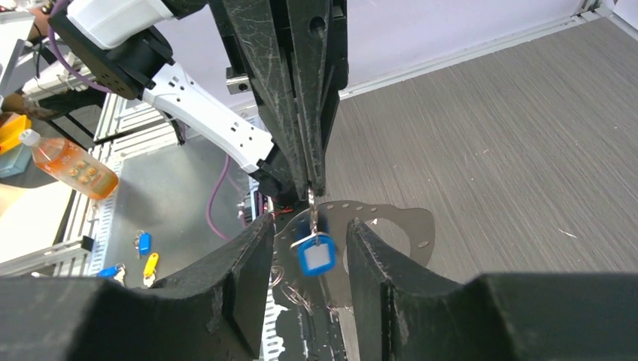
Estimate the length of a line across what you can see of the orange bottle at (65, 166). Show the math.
Physical span ≈ 8.0 cm
Endpoints: (57, 179), (78, 146)
Span in the image = √((78 − 57)² + (179 − 146)²) = 39 px
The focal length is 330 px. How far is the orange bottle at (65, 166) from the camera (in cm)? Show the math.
Depth = focal length × physical span / span in the image = 330 × 8.0 / 39 = 67.7 cm
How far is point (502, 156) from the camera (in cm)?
58.4
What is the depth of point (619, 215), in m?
0.49
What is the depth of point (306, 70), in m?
0.15
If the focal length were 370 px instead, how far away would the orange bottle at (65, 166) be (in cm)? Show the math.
Depth = focal length × physical span / span in the image = 370 × 8.0 / 39 = 75.9 cm
